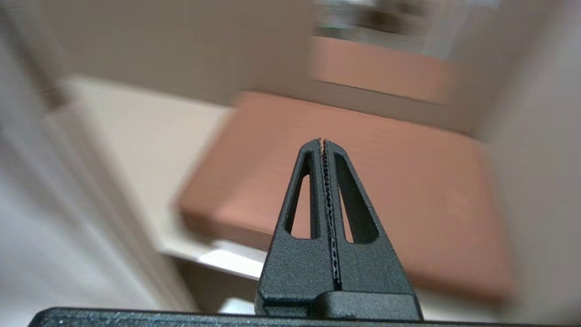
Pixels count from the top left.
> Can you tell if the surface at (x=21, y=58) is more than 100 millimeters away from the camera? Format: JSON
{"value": true}
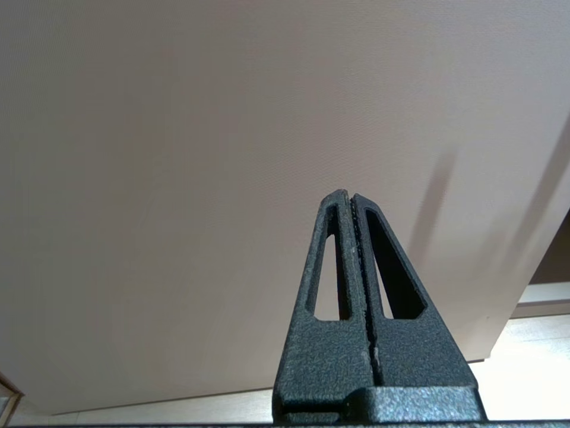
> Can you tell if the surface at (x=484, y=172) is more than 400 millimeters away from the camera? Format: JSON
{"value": true}
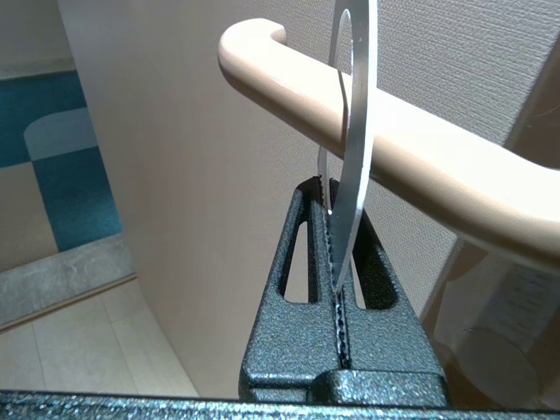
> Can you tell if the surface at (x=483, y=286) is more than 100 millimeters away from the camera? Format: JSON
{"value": true}
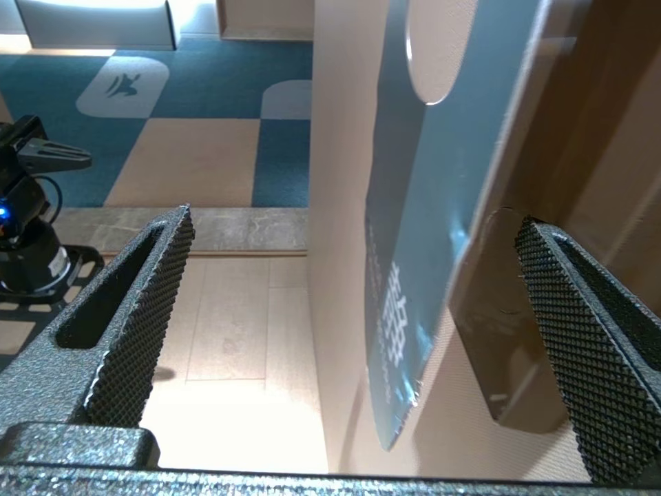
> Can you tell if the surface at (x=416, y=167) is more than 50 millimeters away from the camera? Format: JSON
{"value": true}
